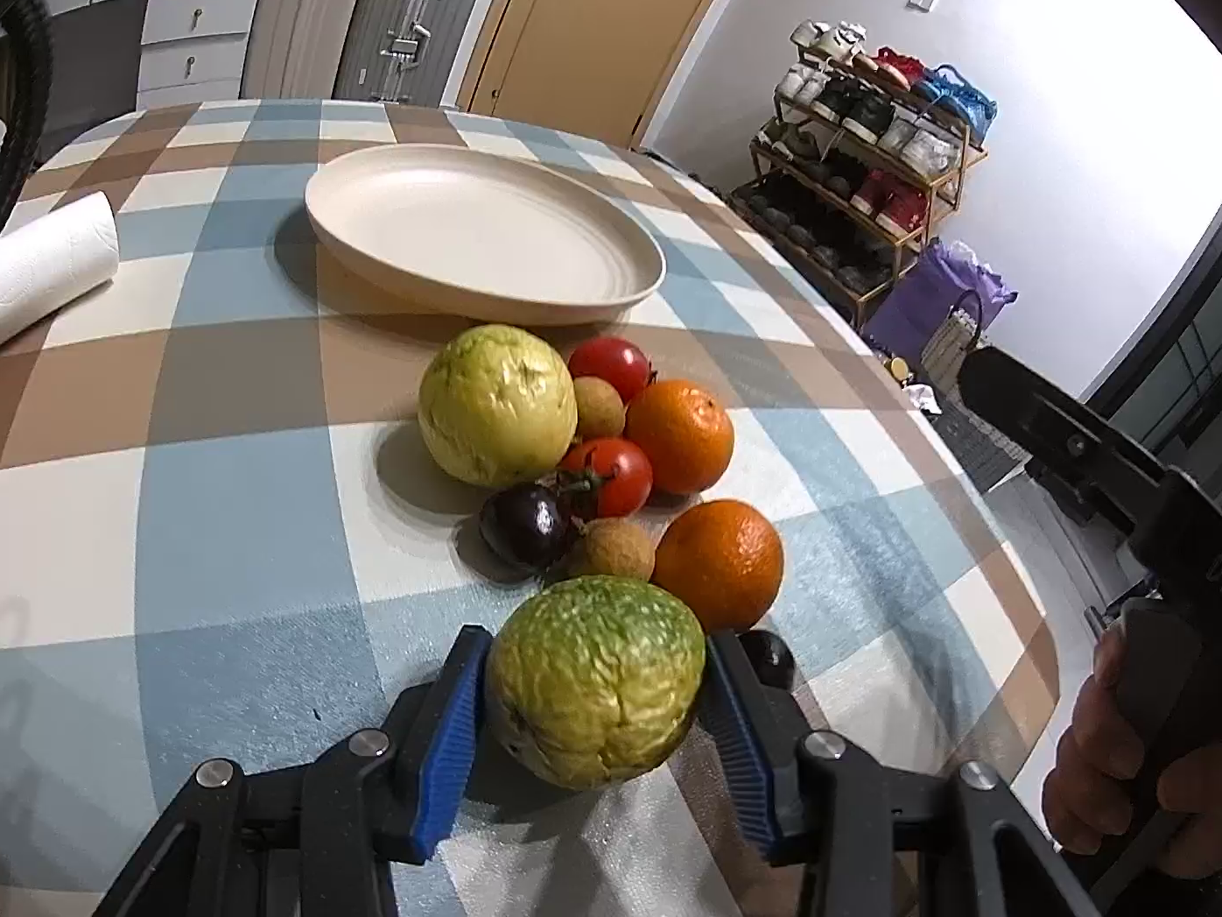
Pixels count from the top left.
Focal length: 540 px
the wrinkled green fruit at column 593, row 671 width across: 4.2 centimeters
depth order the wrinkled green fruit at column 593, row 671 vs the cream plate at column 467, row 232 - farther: The cream plate
